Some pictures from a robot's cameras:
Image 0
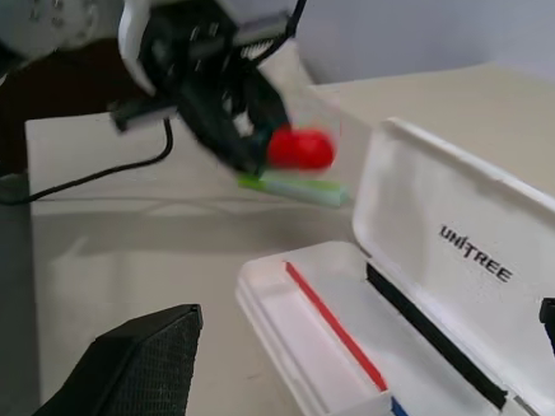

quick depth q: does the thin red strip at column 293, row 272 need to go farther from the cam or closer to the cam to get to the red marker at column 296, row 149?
closer

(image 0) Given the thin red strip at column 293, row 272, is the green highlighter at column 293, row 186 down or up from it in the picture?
up

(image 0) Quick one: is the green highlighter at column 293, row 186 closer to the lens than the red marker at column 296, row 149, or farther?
farther

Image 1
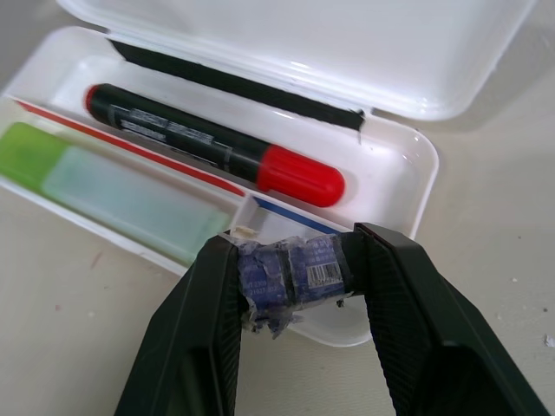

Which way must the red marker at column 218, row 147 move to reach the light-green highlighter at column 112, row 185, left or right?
left

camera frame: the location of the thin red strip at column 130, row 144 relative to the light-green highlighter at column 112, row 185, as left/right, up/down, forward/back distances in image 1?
right by 0.8 cm / up by 1.8 cm / back by 0.0 cm

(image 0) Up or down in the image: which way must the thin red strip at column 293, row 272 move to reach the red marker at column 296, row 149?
up

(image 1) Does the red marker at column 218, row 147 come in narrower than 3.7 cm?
yep

